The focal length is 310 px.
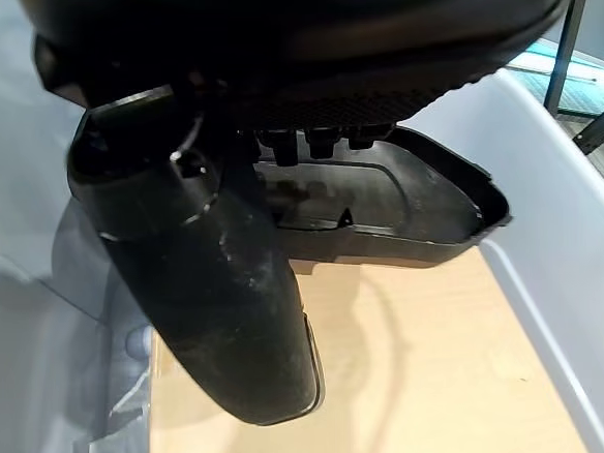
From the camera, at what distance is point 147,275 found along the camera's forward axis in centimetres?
6.1

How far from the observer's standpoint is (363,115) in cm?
7.2

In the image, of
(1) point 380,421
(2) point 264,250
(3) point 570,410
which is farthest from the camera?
(3) point 570,410

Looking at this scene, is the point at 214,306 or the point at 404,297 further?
the point at 404,297

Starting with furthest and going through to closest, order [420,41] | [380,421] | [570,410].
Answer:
[570,410] > [380,421] > [420,41]

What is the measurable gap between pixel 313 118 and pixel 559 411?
0.924ft

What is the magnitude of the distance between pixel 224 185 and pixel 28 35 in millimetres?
222

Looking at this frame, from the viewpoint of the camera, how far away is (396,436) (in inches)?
7.13

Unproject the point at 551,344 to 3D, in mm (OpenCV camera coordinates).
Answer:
(193, 92, 243)

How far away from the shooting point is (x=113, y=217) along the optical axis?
5.6 cm

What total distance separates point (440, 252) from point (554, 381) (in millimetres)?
127

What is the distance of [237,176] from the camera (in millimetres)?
67

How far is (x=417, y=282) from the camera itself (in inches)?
9.90

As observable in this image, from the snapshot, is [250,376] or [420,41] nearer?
[420,41]

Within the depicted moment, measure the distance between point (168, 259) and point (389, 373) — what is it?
0.187 meters

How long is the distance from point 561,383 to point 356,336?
0.164 metres

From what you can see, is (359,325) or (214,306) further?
(359,325)

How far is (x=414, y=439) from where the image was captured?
0.183m

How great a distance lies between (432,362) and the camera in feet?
0.706

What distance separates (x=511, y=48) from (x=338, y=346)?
18.6 cm

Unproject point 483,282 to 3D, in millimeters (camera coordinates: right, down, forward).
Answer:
(156, 49, 271)

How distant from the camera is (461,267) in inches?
10.82

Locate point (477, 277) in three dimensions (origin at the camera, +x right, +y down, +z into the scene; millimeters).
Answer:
(151, 44, 272)
